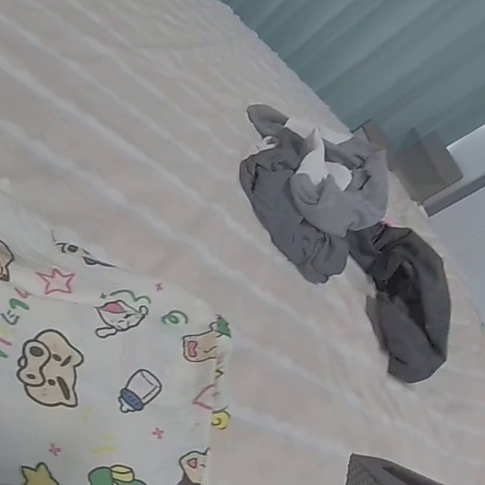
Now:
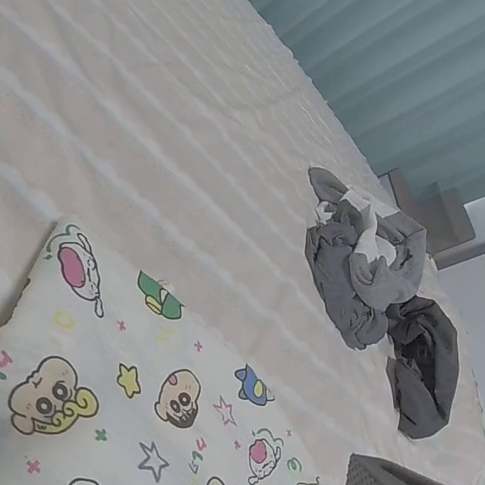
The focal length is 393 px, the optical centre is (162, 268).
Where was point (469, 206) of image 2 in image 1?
[452, 148]
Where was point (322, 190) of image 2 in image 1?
[264, 126]
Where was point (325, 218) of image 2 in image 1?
[266, 148]
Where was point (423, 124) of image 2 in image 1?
[388, 68]
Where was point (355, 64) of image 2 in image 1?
[304, 15]
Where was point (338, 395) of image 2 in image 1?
[295, 332]
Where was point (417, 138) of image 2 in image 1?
[384, 83]
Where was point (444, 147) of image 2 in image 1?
[414, 89]
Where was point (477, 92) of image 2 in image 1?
[437, 25]
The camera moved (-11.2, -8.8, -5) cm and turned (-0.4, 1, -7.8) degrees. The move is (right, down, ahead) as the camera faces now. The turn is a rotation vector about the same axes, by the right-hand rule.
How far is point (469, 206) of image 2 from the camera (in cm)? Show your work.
In image 1: (452, 148)
Lens distortion: too large to triangulate
Estimated depth ≈ 170.3 cm
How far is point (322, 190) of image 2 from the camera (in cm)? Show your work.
In image 1: (264, 126)
Lens distortion: too large to triangulate
Estimated depth ≈ 76.1 cm
